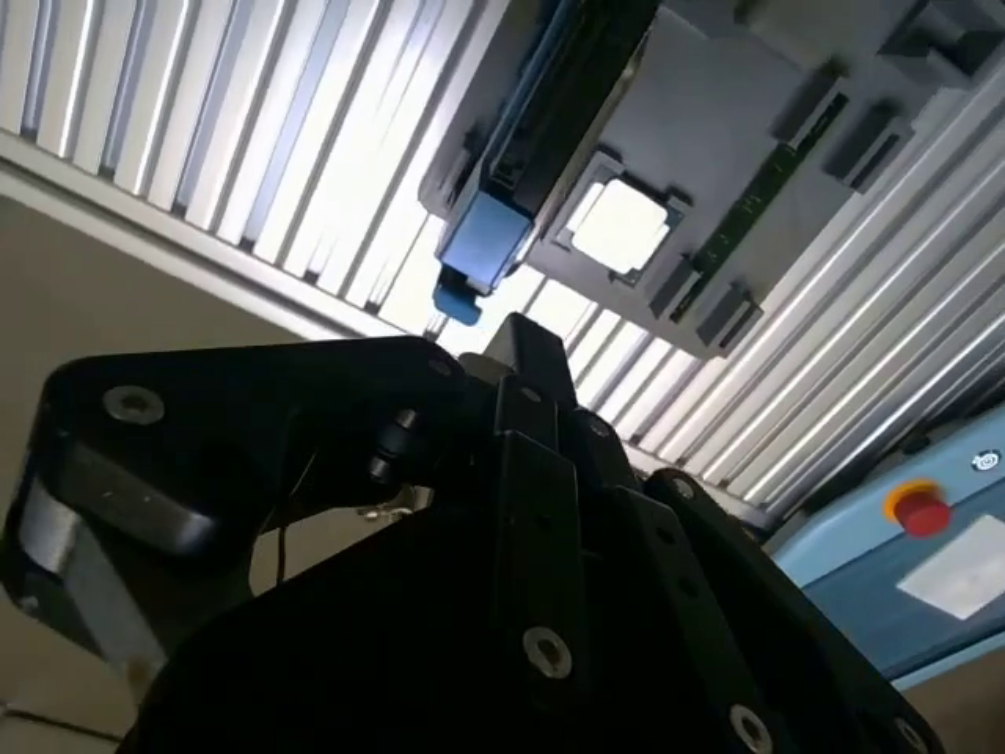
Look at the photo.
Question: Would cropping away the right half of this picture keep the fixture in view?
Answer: No.

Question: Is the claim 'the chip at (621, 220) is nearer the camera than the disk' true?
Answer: No.

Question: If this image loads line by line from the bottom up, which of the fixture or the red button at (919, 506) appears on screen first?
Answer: The red button.

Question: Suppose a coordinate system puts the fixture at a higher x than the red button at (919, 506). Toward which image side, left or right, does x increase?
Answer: Left.

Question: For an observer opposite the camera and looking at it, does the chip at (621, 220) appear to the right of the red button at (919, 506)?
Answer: Yes.

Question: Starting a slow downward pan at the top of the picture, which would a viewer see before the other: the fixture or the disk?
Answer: The fixture.

